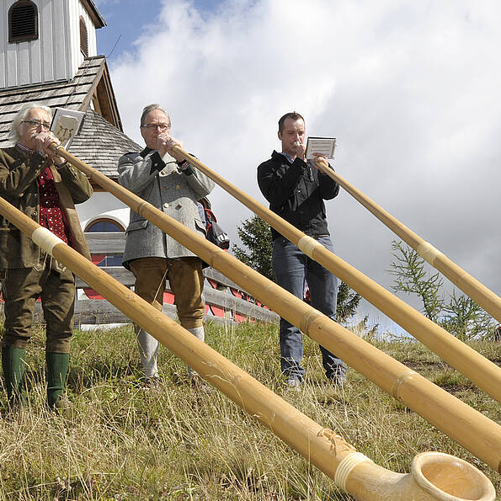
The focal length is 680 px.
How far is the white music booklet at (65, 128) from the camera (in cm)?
404.7
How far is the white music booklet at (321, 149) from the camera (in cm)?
433.6
